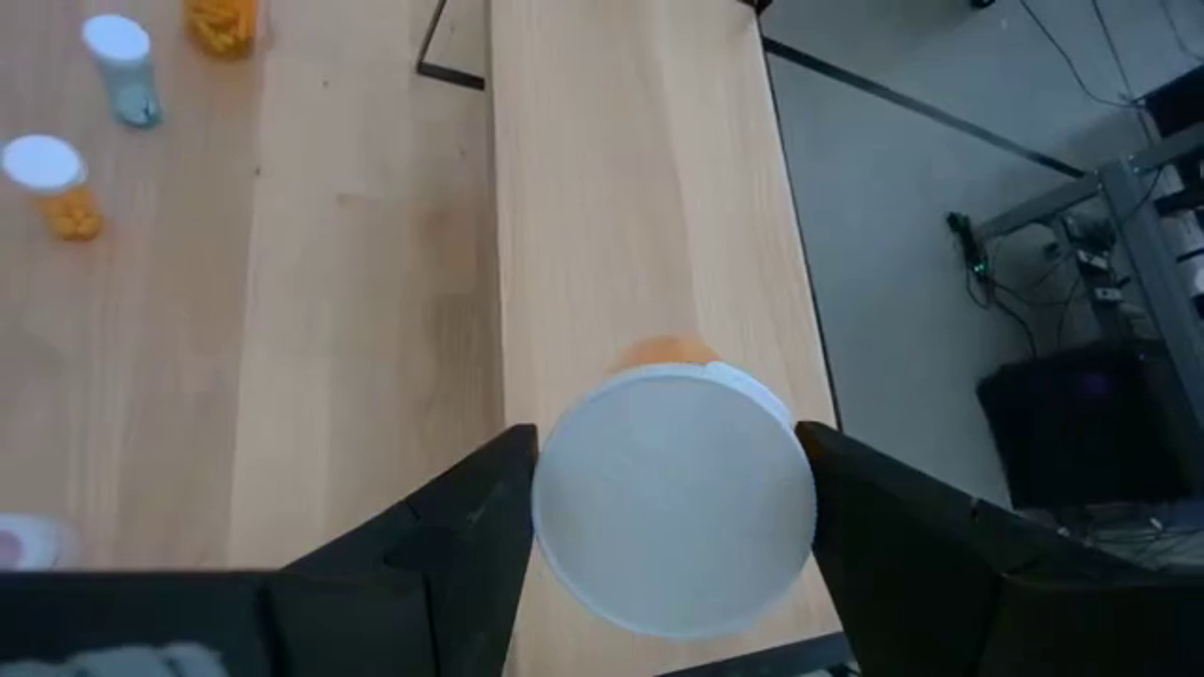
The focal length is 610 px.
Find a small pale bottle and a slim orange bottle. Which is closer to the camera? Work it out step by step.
Small pale bottle: pixel (44, 162), depth ≈ 27.4 cm
Slim orange bottle: pixel (211, 31), depth ≈ 37.2 cm
Compare the depths: 27.4 < 37.2
Closer: small pale bottle
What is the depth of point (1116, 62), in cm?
376.6
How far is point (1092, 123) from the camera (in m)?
3.432
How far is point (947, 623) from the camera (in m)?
0.065
